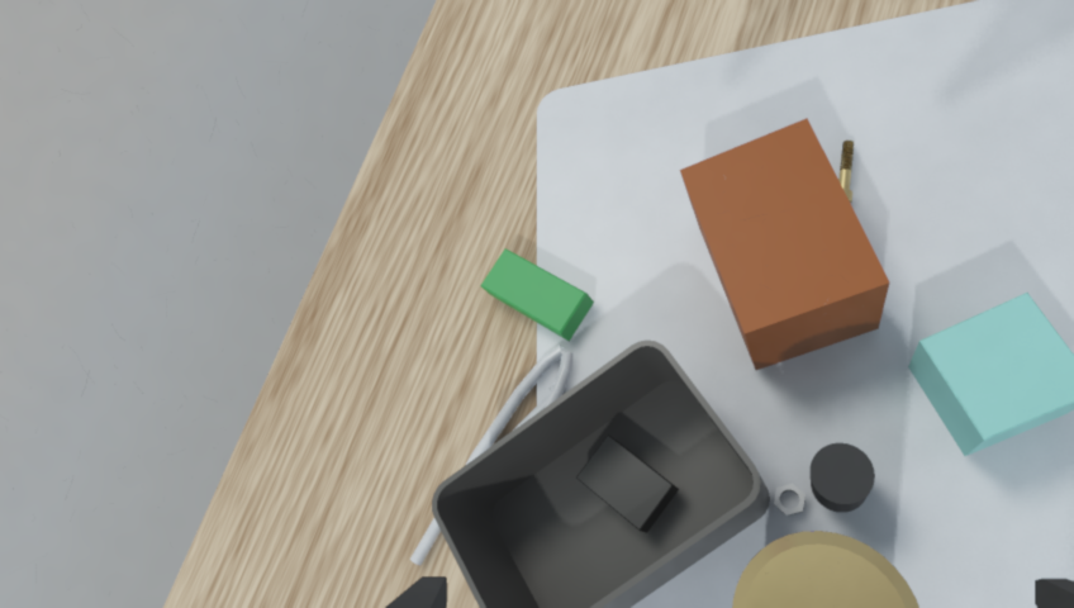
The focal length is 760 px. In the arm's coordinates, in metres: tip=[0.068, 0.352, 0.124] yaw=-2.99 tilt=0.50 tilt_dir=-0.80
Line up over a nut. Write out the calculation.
Nut: pixel (789, 489)
Spot straight below the gripper: (775, 584)
Error right in the image ≈ 0.005 m
Error up in the image ≈ 0.041 m
Image right, in the arm's axes = (cos(yaw), sin(yaw)) = (cos(-2.99), sin(-2.99)) = (-0.989, -0.151)
Image up, in the arm's axes = (-sin(yaw), cos(yaw)) = (0.151, -0.989)
Move = error right × image right + error up × image up = 0.005 × (-0.989, -0.151) + 0.041 × (0.151, -0.989) = (0.001, -0.041) m
Goal = tip + move = (0.068, 0.352) + (0.001, -0.041) = (0.069, 0.311) m
Length of the move = √(0.001² + (-0.041)²) = 0.041 m
Already lined up (within 0.02 m)? 0.041 ≥ 0.02, so no
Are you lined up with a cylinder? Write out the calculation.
Cylinder: pixel (841, 476)
Spot straight below the gripper: (775, 584)
Error right in the image ≈ 0.027 m
Error up in the image ≈ 0.041 m
Image right, in the arm's axes = (cos(yaw), sin(yaw)) = (cos(-2.99), sin(-2.99)) = (-0.989, -0.151)
Image up, in the arm's axes = (-sin(yaw), cos(yaw)) = (0.151, -0.989)
Move = error right × image right + error up × image up = 0.027 × (-0.989, -0.151) + 0.041 × (0.151, -0.989) = (-0.021, -0.045) m
Goal = tip + move = (0.068, 0.352) + (-0.021, -0.045) = (0.047, 0.307) m
Length of the move = √((-0.021)² + (-0.045)²) = 0.050 m
Lined up (within 0.02 m)? 0.050 ≥ 0.02, so no
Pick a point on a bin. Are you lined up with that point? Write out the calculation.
Bin: pixel (565, 527)
Spot straight below the gripper: (775, 584)
Error right in the image ≈ -0.105 m
Error up in the image ≈ 0.026 m
Image right, in the arm's axes = (cos(yaw), sin(yaw)) = (cos(-2.99), sin(-2.99)) = (-0.989, -0.151)
Image up, in the arm's axes = (-sin(yaw), cos(yaw)) = (0.151, -0.989)
Move = error right × image right + error up × image up = -0.105 × (-0.989, -0.151) + 0.026 × (0.151, -0.989) = (0.108, -0.010) m
Goal = tip + move = (0.068, 0.352) + (0.108, -0.010) = (0.176, 0.342) m
Length of the move = √(0.108² + (-0.010)²) = 0.108 m
Lined up (within 0.02 m)? 0.108 ≥ 0.02, so no
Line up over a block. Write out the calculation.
Block: pixel (627, 484)
Spot straight below the gripper: (775, 584)
Error right in the image ≈ -0.068 m
Error up in the image ≈ 0.044 m
Image right, in the arm's axes = (cos(yaw), sin(yaw)) = (cos(-2.99), sin(-2.99)) = (-0.989, -0.151)
Image up, in the arm's axes = (-sin(yaw), cos(yaw)) = (0.151, -0.989)
Move = error right × image right + error up × image up = -0.068 × (-0.989, -0.151) + 0.044 × (0.151, -0.989) = (0.074, -0.033) m
Goal = tip + move = (0.068, 0.352) + (0.074, -0.033) = (0.142, 0.319) m
Length of the move = √(0.074² + (-0.033)²) = 0.081 m
Already lined up (within 0.02 m)? 0.081 ≥ 0.02, so no
